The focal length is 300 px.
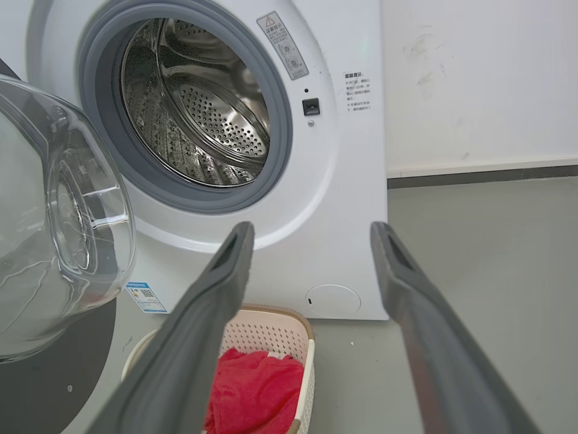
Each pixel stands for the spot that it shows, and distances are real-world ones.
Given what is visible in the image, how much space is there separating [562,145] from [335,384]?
1.017m

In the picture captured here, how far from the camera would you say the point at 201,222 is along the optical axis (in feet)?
1.888

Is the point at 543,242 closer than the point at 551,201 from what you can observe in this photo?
Yes

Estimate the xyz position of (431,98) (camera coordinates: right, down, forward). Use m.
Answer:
(0.438, -0.366, 0.887)

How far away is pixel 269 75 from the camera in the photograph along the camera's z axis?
0.396 metres

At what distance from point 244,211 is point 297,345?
10.95 inches

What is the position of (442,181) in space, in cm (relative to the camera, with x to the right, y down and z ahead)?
(54.3, -12.7, 102.0)

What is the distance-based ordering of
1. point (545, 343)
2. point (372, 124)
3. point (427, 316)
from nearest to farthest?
point (427, 316)
point (372, 124)
point (545, 343)

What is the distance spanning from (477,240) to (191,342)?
0.907m

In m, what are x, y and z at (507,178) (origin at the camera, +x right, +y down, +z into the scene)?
(0.751, -0.134, 0.970)

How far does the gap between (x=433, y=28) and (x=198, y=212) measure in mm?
797

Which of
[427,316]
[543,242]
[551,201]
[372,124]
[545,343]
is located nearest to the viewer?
[427,316]

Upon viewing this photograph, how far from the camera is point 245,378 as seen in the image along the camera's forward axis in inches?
20.45

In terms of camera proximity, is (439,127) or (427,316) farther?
(439,127)

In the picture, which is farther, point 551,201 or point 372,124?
point 551,201

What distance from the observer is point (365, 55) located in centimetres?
34.2

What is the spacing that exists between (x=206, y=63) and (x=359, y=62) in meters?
0.558

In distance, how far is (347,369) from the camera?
0.593 metres

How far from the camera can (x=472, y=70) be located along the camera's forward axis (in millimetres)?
823

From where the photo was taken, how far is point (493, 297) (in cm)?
64.4

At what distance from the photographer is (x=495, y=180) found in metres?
0.988

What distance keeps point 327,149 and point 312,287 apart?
29.4 centimetres

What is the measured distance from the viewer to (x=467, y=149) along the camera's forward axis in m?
0.952
